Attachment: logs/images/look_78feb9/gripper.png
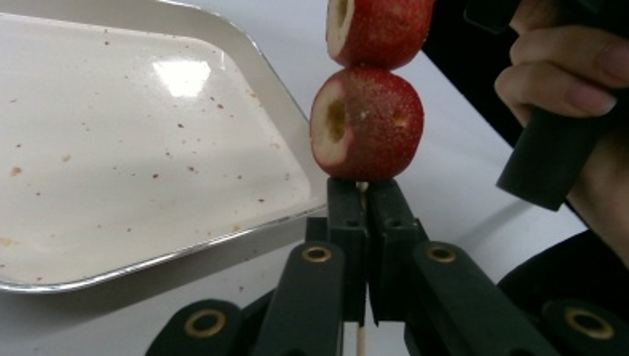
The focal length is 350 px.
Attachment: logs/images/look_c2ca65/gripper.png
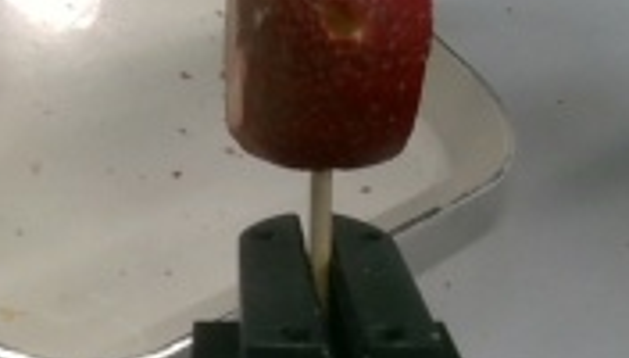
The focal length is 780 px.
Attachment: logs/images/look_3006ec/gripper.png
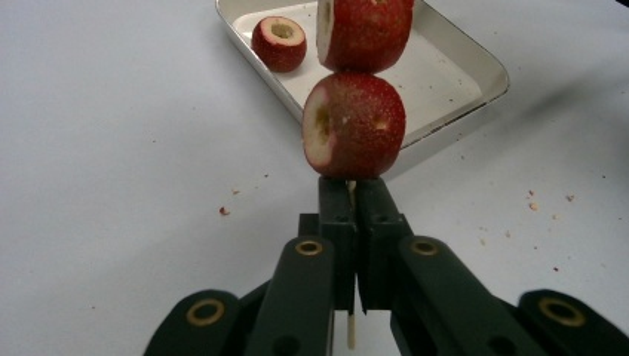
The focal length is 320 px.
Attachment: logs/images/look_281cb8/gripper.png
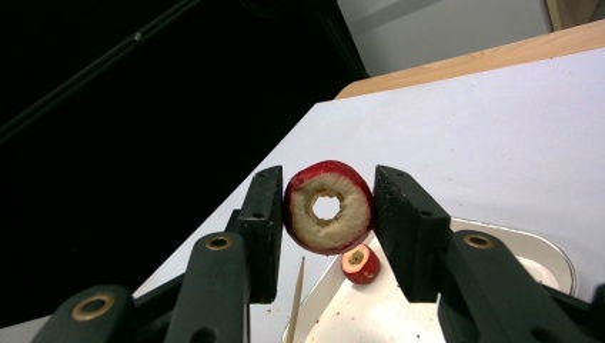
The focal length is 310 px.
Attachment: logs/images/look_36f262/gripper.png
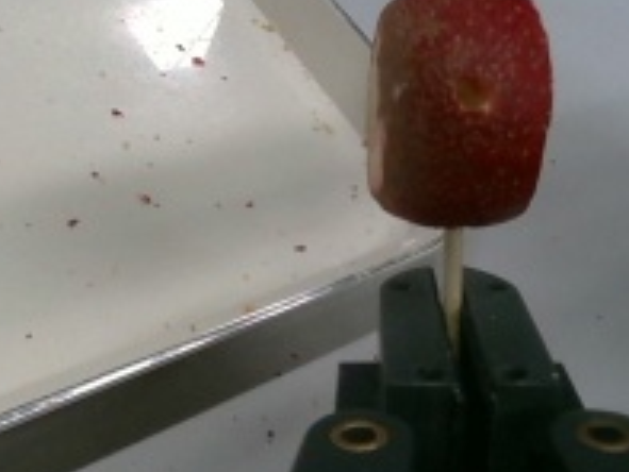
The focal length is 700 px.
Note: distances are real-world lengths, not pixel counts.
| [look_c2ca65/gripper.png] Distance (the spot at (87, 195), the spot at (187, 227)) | 2.2 cm |
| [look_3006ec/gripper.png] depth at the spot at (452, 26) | 22.7 cm |
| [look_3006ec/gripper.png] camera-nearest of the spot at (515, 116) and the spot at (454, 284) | the spot at (454, 284) |
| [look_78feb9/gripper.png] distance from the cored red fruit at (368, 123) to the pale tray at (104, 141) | 11.8 cm |
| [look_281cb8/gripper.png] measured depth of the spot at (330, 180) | 8.4 cm |
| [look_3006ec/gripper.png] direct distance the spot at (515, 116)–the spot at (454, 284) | 20.1 cm |
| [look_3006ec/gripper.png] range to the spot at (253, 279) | 12.3 cm |
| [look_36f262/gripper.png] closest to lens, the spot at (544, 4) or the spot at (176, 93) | the spot at (176, 93) |
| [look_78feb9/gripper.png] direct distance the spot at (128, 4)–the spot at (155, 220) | 12.8 cm |
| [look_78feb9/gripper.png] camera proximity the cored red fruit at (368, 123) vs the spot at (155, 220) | the cored red fruit at (368, 123) |
